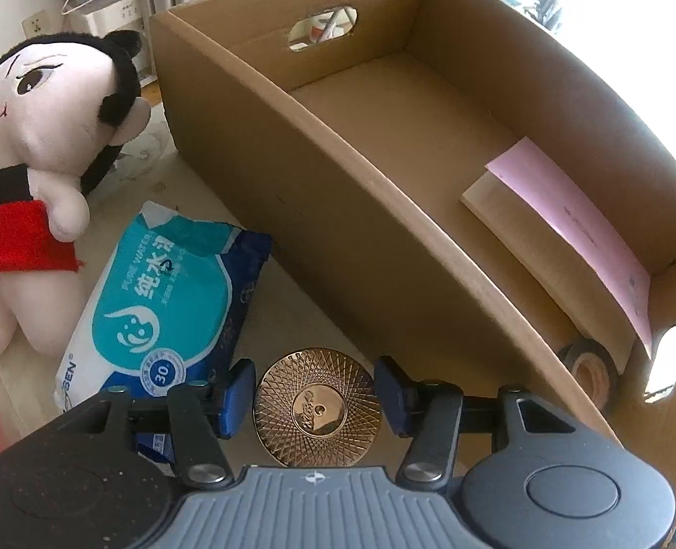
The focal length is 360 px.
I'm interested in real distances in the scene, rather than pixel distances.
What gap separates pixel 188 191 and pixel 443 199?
0.180 m

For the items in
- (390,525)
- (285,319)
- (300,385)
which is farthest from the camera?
(285,319)

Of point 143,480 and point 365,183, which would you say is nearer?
point 143,480

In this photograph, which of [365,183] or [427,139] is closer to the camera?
[365,183]

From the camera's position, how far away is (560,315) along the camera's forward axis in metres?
0.245

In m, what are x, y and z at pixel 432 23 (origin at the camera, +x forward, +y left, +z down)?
(0.300, -0.098, -0.247)

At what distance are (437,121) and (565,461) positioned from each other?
0.992ft

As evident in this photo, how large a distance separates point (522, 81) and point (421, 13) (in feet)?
0.397

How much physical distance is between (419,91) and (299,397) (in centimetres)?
29.9

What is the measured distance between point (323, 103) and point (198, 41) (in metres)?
0.161

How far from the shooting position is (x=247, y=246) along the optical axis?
0.589 feet

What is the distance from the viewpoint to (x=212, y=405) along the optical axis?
91mm

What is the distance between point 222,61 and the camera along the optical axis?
12.9 centimetres

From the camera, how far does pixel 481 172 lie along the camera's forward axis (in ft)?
0.940

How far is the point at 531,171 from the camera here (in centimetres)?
28.2

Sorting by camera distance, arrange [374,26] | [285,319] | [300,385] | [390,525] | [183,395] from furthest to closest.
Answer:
[374,26]
[285,319]
[300,385]
[183,395]
[390,525]

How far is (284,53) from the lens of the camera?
9.36 inches

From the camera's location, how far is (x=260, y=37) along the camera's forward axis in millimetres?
210

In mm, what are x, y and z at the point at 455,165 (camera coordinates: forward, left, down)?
(283, -95, -87)

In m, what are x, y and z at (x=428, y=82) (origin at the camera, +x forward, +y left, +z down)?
(0.326, -0.091, -0.188)

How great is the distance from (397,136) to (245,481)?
0.278 metres

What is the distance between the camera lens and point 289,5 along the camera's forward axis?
20.1 centimetres

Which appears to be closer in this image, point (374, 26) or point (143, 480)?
point (143, 480)
